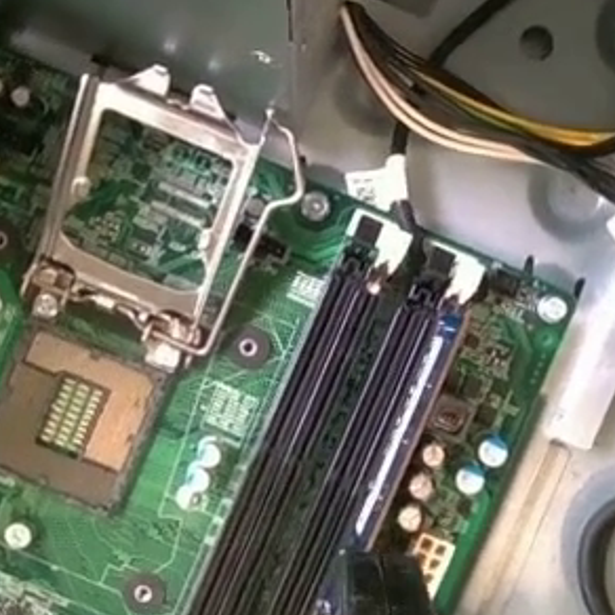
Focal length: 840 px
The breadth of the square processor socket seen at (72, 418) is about 4.0 centimetres.
